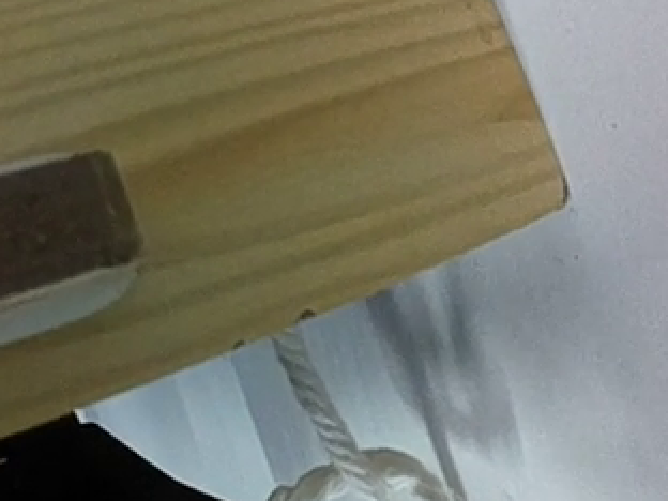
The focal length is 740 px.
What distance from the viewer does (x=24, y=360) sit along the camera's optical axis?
0.06 m

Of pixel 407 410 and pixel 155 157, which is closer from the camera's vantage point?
pixel 155 157

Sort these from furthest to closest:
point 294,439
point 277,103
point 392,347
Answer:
1. point 294,439
2. point 392,347
3. point 277,103

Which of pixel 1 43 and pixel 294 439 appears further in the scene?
pixel 294 439

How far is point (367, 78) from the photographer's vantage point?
0.08m

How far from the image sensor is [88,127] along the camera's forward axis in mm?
65

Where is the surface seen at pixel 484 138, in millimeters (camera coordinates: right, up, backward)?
(18, 13, -87)

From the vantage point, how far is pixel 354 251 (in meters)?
0.08

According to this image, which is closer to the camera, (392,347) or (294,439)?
(392,347)

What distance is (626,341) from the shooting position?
9.1cm

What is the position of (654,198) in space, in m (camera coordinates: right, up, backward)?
(0.037, 0.006, -0.081)

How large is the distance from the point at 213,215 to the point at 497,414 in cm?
6.9

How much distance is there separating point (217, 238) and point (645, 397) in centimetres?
6.0

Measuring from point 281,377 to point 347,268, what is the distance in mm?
123

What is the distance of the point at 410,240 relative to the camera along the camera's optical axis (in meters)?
0.08

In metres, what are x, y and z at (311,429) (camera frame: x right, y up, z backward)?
(-0.005, -0.046, -0.187)

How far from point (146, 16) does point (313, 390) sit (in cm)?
11.7

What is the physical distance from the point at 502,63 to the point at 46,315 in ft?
0.21

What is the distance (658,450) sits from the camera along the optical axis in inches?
3.56

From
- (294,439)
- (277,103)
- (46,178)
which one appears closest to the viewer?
(46,178)

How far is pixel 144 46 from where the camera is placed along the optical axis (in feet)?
0.23

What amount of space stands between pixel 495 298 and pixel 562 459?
2.7 centimetres

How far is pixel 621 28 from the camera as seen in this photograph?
0.08m
